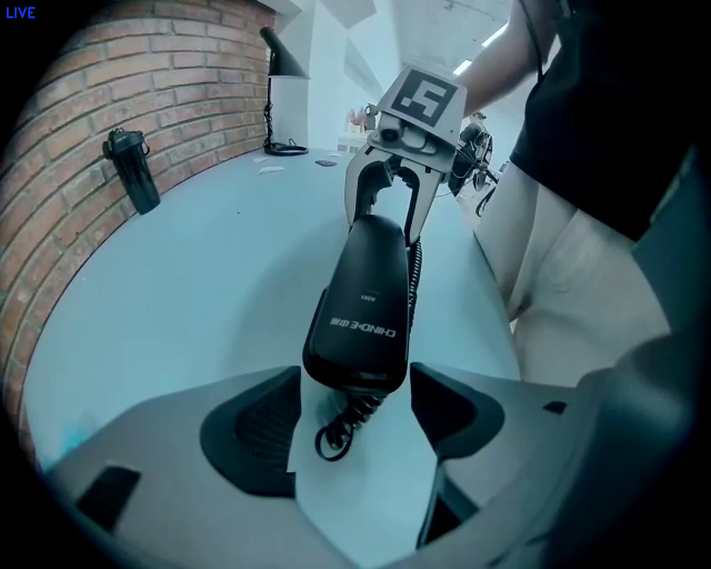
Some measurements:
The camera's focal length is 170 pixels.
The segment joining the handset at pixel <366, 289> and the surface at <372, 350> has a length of 3.3 centimeters.
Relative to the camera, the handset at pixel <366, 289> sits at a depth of 9.0 centimeters.
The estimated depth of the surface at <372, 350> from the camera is 7.0 centimeters.
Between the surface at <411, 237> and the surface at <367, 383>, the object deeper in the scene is the surface at <411, 237>.
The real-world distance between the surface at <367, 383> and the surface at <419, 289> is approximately 13.6 centimeters.
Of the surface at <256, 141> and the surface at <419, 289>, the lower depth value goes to the surface at <419, 289>.
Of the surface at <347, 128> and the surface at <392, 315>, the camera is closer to the surface at <392, 315>.
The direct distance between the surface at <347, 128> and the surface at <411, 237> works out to 199.4 centimeters.
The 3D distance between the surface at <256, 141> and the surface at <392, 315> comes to 91.0 centimeters.
